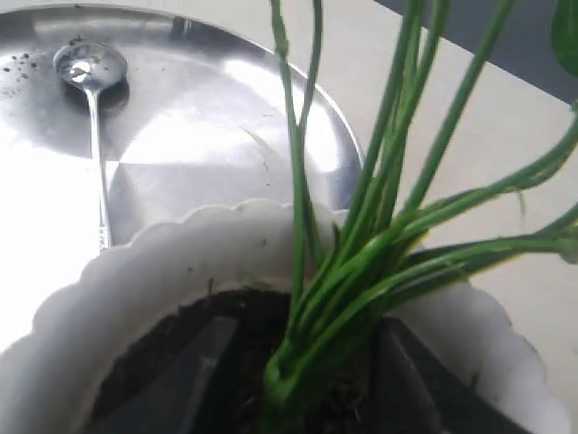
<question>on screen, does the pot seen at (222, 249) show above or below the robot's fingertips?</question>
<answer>Above.</answer>
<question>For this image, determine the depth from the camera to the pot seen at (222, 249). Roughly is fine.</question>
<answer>15cm.</answer>
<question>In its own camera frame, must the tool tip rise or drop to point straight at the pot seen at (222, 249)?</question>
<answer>Up.</answer>
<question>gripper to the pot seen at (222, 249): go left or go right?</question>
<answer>Left.</answer>
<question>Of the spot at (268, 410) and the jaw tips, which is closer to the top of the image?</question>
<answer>The jaw tips.</answer>
